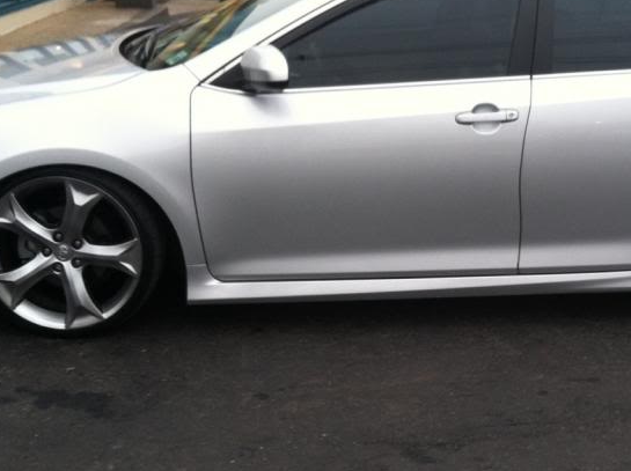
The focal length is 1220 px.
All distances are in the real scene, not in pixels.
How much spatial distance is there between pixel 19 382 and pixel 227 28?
66.1 inches

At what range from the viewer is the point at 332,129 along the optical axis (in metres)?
4.66

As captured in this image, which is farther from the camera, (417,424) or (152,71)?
(152,71)

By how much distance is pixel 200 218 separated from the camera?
15.4 ft

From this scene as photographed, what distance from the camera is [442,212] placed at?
4754 millimetres

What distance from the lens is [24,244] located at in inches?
191

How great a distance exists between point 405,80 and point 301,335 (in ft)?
3.66

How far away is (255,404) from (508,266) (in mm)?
1216

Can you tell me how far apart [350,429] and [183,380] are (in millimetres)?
744

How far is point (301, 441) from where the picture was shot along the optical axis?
4030 mm

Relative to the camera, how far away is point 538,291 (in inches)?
193

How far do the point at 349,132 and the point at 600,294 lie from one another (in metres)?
1.59

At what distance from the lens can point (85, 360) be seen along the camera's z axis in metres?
4.71

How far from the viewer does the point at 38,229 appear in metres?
4.74

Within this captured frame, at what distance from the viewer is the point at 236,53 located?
187 inches

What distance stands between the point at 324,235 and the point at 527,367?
0.94 m

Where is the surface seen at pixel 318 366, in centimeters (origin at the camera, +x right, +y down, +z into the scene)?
(1, 50, 466)

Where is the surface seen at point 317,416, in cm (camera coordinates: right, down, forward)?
(1, 63, 422)

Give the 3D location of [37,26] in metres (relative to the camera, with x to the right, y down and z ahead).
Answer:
(-3.57, -2.70, 16.08)
